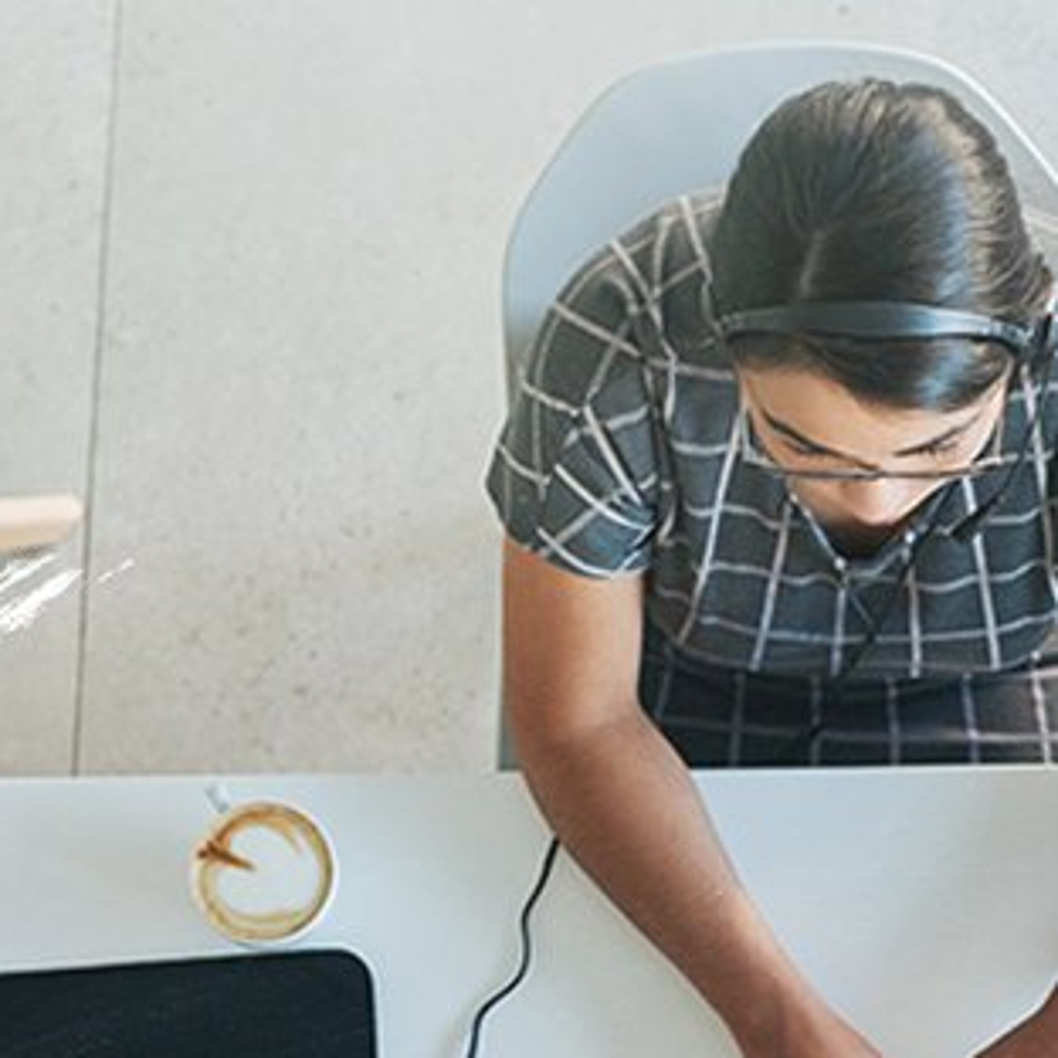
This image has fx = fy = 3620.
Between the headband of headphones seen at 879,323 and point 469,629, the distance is 1.01m.
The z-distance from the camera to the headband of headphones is 1.89m.
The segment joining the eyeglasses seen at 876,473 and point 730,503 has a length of 0.13m.
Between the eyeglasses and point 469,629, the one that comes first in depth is the eyeglasses.
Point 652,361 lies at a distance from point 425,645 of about 0.82m.
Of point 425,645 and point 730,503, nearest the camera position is point 730,503.
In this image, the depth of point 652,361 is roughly 2.08m.
